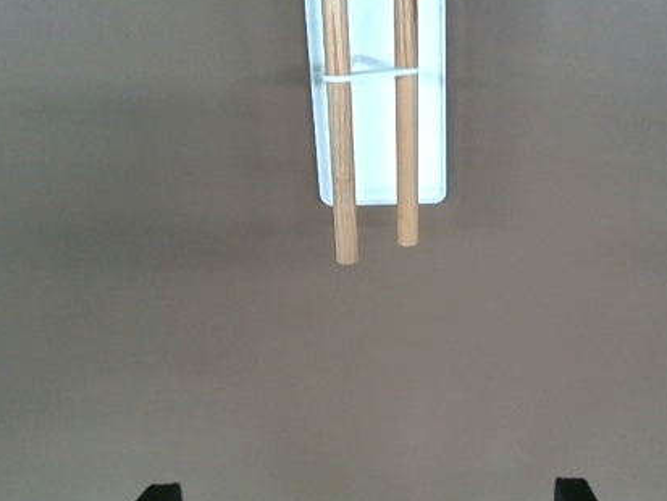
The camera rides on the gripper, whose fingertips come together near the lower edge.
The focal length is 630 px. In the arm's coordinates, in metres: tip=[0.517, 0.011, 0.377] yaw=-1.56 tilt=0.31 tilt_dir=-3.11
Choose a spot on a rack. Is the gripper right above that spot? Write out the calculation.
Rack: at (377, 37)
Where the gripper would land: (392, 184)
Gap right in the image ~ -0.010 m
Gap up in the image ~ 0.091 m
Image right, in the arm's axes = (cos(yaw), sin(yaw)) = (cos(-1.56), sin(-1.56)) = (0.011, -1.000)
Image up, in the arm's axes = (-sin(yaw), cos(yaw)) = (1.000, 0.011)
Move = gap right * image right + gap up * image up = -0.010 * (0.011, -1.000) + 0.091 * (1.000, 0.011) = (0.091, 0.011) m
New position = tip + move = (0.517, 0.011) + (0.091, 0.011) = (0.608, 0.022) m
Distance to move = sqrt(0.091**2 + 0.011**2) = 0.092 m
Lined up (within 0.02 m)? 0.092 >= 0.02, so no
